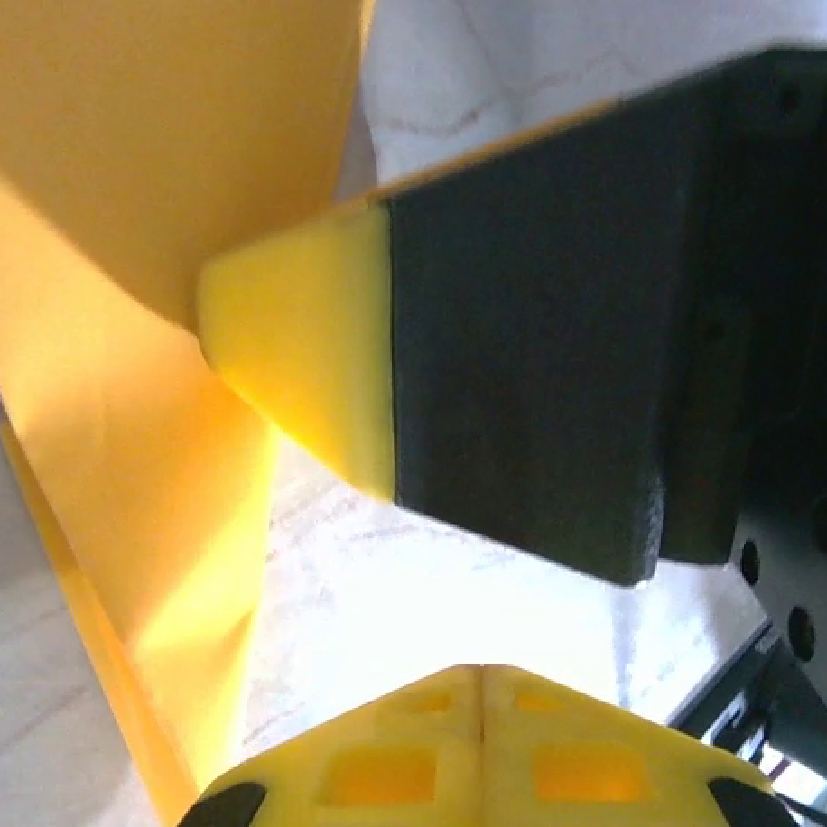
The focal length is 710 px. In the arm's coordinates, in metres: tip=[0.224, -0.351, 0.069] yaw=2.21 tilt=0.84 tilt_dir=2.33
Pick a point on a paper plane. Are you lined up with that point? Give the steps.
Paper plane: pixel (109, 271)
Where the gripper would land if it went straight down: (267, 568)
Gap right in the image ≈ -0.017 m
Gap up in the image ≈ 0.054 m
Image right, in the arm's axes = (cos(yaw), sin(yaw)) = (cos(2.21), sin(2.21)) = (-0.597, 0.803)
Image up, in the arm's axes = (-sin(yaw), cos(yaw)) = (-0.803, -0.597)
Move = gap right × image right + gap up × image up = -0.017 × (-0.597, 0.803) + 0.054 × (-0.803, -0.597) = (-0.033, -0.046) m
New position = tip + move = (0.224, -0.351) + (-0.033, -0.046) = (0.191, -0.397) m
Distance to move = √((-0.033)² + (-0.046)²) = 0.057 m
Lined up (within 0.02 m)? 0.057 ≥ 0.02, so no
